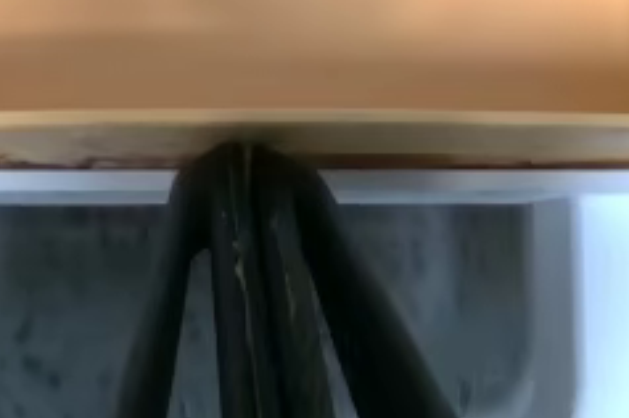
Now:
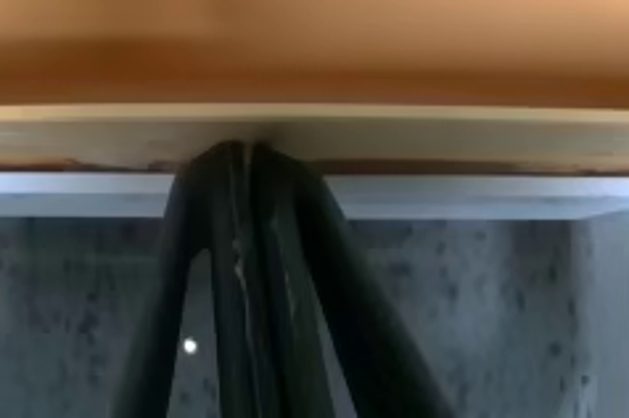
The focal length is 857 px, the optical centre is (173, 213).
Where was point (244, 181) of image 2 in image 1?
on the gripper
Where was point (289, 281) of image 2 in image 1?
on the gripper
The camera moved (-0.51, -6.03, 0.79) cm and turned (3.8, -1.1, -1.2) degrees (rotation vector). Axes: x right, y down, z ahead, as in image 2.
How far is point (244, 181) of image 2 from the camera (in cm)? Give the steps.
Match in image 1: it moves with the camera, so can't triangulate
Depth by eye ≈ 10.9 cm
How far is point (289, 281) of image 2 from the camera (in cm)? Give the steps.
Match in image 1: it moves with the camera, so can't triangulate
Depth by eye ≈ 9.7 cm
